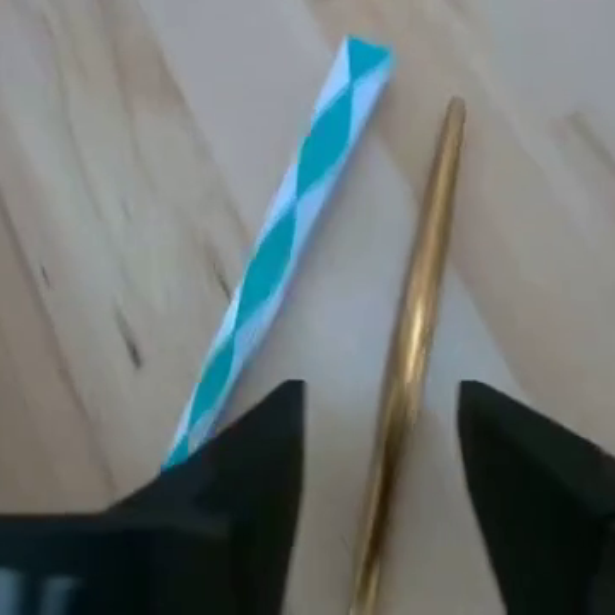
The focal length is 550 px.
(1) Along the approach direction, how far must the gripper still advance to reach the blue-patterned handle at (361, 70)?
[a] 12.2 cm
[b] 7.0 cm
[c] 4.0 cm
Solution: b
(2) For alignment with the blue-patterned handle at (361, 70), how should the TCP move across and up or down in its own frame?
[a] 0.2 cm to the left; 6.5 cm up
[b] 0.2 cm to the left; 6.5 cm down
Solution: a
